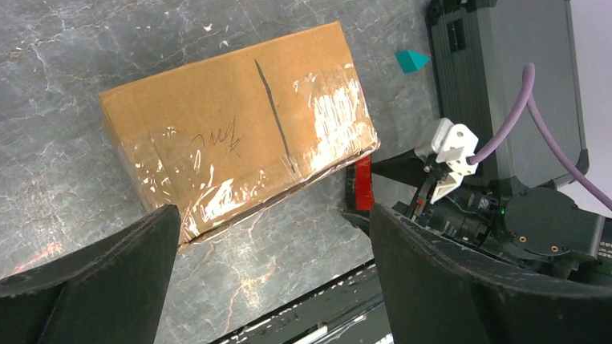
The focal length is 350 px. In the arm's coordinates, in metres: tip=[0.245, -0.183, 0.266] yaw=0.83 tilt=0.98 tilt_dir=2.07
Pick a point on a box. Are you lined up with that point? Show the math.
Box: at (242, 124)
Where the gripper would land if lowered vertically: (212, 196)
Gap right in the image ≈ 0.022 m
Gap up in the image ≈ 0.050 m
Image right, in the arm's axes = (cos(yaw), sin(yaw)) = (cos(0.83), sin(0.83)) = (0.675, 0.738)
Image up, in the arm's axes = (-sin(yaw), cos(yaw)) = (-0.738, 0.675)
Move = gap right × image right + gap up × image up = 0.022 × (0.675, 0.738) + 0.050 × (-0.738, 0.675) = (-0.022, 0.050) m
Goal = tip + move = (0.245, -0.183) + (-0.022, 0.050) = (0.223, -0.133) m
Length of the move = √((-0.022)² + 0.050²) = 0.055 m
Lined up (within 0.02 m)? 0.055 ≥ 0.02, so no
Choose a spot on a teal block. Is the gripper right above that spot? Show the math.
Teal block: at (412, 60)
Where the gripper would land if lowered vertically: (212, 196)
Gap right in the image ≈ 0.331 m
Gap up in the image ≈ 0.177 m
Image right, in the arm's axes = (cos(yaw), sin(yaw)) = (cos(0.83), sin(0.83)) = (0.675, 0.738)
Image up, in the arm's axes = (-sin(yaw), cos(yaw)) = (-0.738, 0.675)
Move = gap right × image right + gap up × image up = 0.331 × (0.675, 0.738) + 0.177 × (-0.738, 0.675) = (0.093, 0.364) m
Goal = tip + move = (0.245, -0.183) + (0.093, 0.364) = (0.338, 0.181) m
Length of the move = √(0.093² + 0.364²) = 0.376 m
Lined up (within 0.02 m)? 0.376 ≥ 0.02, so no
